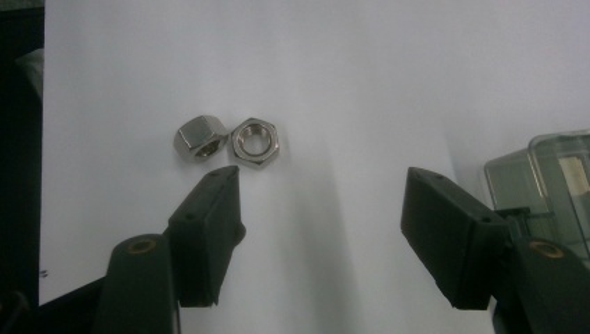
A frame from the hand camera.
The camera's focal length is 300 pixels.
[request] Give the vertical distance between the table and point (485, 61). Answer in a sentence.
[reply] Its height is 0 millimeters.
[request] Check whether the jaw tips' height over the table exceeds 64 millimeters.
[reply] no
